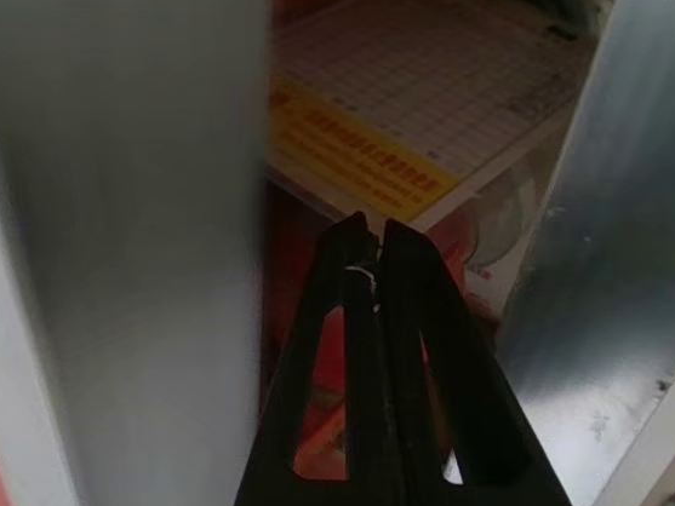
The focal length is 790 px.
dist the inspection card near (412, 101) to point (290, 134) in centimetres?
Answer:
~6.4 cm
Say whether the inspection card near (412, 101) is located less than 22 cm from the camera that shot this. (Y/N)
Answer:
N
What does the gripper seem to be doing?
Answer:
Reaching into a cabinet-like opening
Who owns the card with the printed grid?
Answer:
The photo can't tell
Quick sanity check: point (307, 168) more than 20 cm out from the camera? (Y/N)
Answer:
Y
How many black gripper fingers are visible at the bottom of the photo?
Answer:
Two
Would you say point (498, 159) is behind point (401, 55), depth-wise, from the camera's view? (Y/N)
Answer:
N
